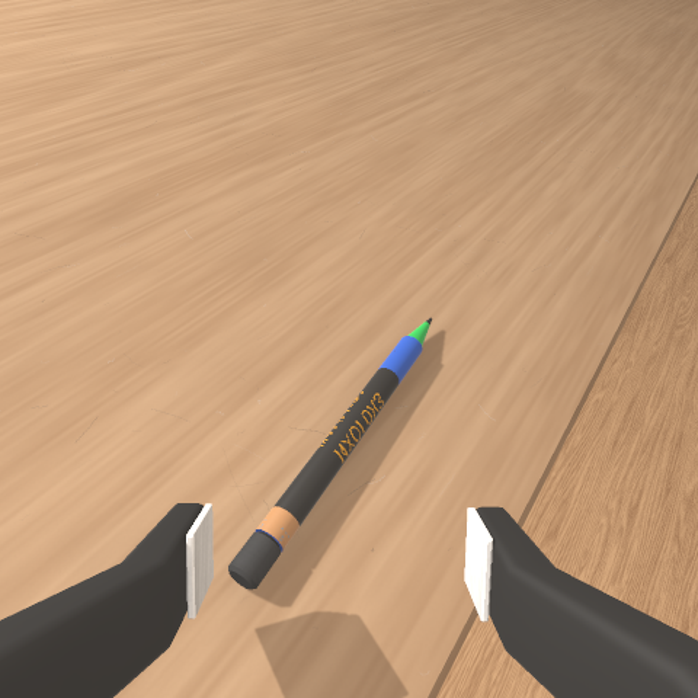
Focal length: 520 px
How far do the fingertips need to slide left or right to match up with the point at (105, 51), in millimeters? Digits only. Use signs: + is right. -173
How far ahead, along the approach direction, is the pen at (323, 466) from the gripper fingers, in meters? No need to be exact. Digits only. 0.03
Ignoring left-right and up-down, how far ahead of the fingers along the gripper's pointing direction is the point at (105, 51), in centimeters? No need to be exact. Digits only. 29
